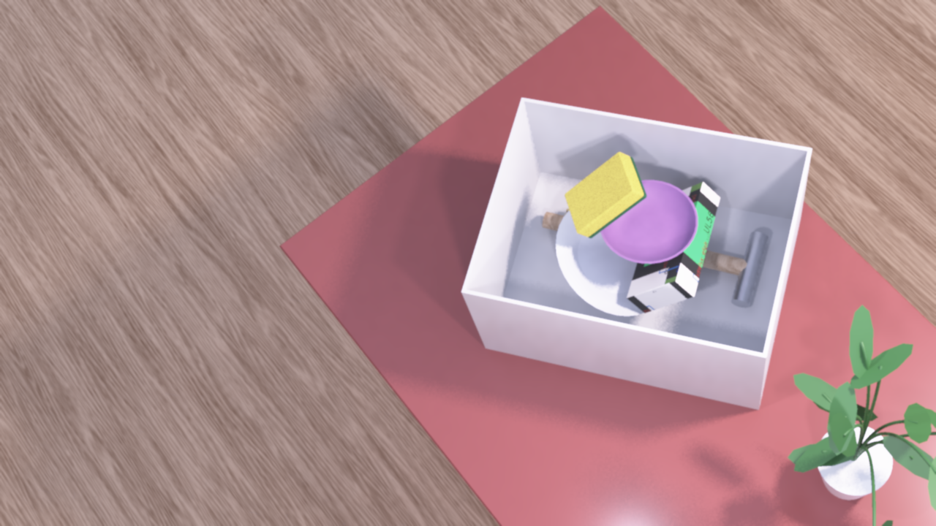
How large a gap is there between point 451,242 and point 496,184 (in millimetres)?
242

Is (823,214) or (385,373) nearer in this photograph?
(385,373)

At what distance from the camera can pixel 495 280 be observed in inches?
75.25

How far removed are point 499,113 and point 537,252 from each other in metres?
0.252

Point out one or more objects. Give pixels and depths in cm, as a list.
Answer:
- bowl (654,226): 186.4 cm

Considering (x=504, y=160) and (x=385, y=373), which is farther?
(x=385, y=373)

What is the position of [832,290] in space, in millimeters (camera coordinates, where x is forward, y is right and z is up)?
(1911, 521, -39)

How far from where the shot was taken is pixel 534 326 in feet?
5.913

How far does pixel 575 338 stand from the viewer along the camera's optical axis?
5.909 feet

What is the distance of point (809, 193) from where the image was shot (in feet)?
9.100

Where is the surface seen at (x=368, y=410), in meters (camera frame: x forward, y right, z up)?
(2.736, -0.203, -0.302)

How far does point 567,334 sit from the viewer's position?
179.8 cm

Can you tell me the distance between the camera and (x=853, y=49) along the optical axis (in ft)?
9.483

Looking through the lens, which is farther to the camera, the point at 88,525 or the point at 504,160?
the point at 88,525

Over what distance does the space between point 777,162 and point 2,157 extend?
78.89 inches

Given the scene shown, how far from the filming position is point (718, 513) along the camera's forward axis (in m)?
1.812

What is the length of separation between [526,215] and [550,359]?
23.6 centimetres

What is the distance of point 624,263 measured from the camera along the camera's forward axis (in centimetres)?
192.4
